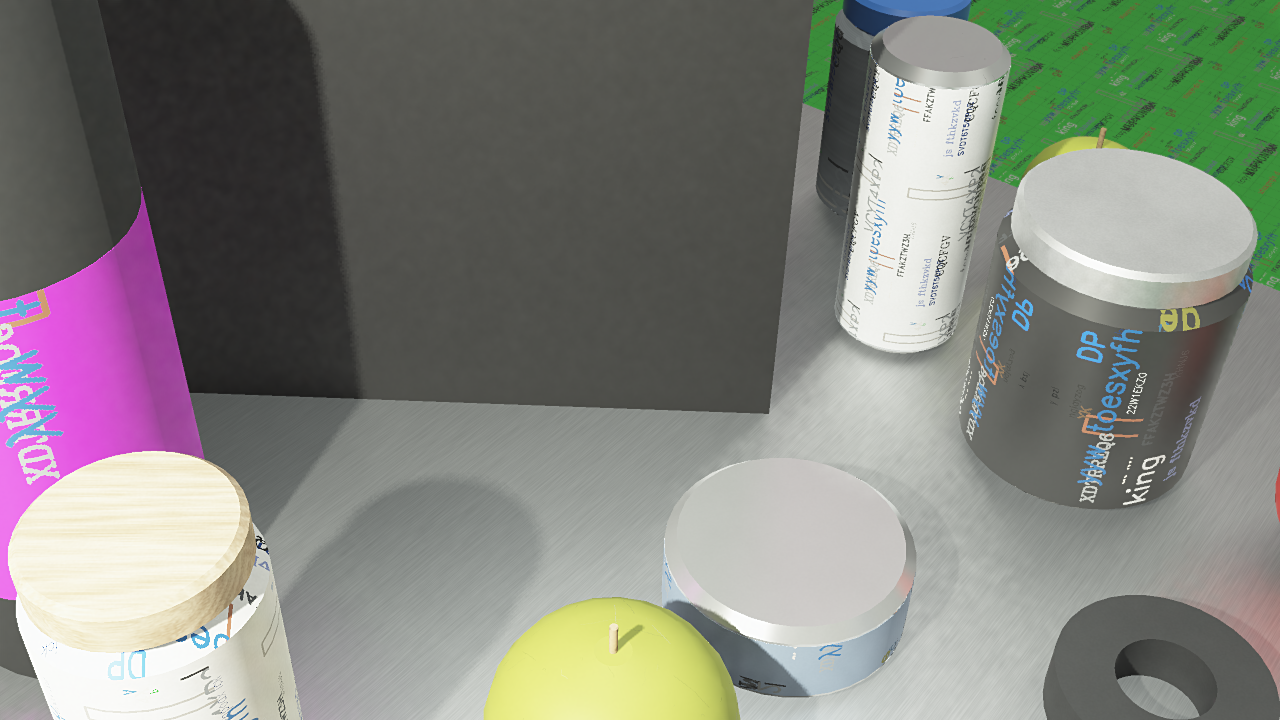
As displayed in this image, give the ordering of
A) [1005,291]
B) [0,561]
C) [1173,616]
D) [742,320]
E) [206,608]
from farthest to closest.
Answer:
[742,320] > [1005,291] > [1173,616] > [0,561] > [206,608]

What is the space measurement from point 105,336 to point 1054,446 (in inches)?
12.85

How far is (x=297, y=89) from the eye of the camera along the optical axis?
0.501 metres

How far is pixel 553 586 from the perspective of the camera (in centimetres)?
51.8

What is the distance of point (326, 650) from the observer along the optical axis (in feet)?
1.619

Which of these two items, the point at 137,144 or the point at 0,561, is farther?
the point at 137,144

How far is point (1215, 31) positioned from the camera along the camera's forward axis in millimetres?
2351

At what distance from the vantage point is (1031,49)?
90.13 inches

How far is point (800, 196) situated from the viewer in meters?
0.712

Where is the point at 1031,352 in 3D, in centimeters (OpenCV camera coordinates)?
(13.9, -0.3, 51.7)

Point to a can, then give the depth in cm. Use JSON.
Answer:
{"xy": [919, 180], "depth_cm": 56.2}

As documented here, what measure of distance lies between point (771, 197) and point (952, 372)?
13.8cm

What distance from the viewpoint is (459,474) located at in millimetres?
560

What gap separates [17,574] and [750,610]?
22.1 cm

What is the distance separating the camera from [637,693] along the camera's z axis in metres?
0.400

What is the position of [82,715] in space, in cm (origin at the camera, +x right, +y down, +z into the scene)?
(-13.6, 8.7, 35.6)

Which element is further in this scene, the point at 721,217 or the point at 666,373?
the point at 666,373

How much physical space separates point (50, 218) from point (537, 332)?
0.219 meters
